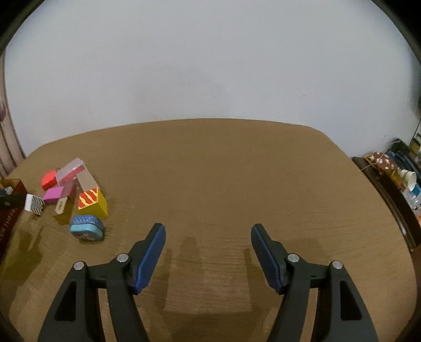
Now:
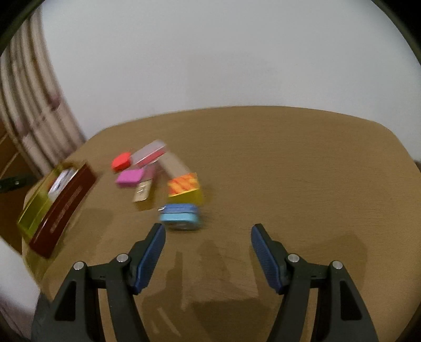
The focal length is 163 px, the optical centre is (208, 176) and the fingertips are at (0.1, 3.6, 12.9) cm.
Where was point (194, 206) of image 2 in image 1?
[94, 217]
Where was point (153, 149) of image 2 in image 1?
[73, 167]
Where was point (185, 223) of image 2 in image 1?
[88, 233]
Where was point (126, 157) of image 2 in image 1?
[53, 175]
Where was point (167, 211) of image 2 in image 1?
[74, 222]
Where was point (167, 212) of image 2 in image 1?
[74, 223]
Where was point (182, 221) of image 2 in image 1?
[85, 232]
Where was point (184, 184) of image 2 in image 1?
[89, 198]
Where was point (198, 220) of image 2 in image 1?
[97, 230]
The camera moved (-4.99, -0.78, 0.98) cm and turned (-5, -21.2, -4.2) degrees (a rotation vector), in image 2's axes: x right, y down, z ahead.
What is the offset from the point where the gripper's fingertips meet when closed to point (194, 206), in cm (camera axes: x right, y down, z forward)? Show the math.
Match in image 1: (94, 217)
Lens distortion: too large to triangulate
Estimated depth ≈ 16.2 cm
Right of the camera ≈ -1.5 cm
Down from the camera ≈ 3.1 cm
Offset = (right, down, depth) - fingertips = (-1.5, 3.1, 16.2) - (0.1, 3.6, 12.9) = (-1.6, -0.5, 3.3) cm
Would closing now pinch that exact spot? no
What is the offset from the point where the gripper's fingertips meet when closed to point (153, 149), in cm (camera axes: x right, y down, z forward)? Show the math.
Match in image 1: (73, 167)
Lens distortion: too large to triangulate
Estimated depth ≈ 27.7 cm
Right of the camera ≈ -10.0 cm
Down from the camera ≈ -4.8 cm
Offset = (right, down, depth) - fingertips = (-10.0, -4.8, 27.7) - (0.1, 3.6, 12.9) = (-10.1, -8.4, 14.8) cm
Would closing now pinch that exact spot? no
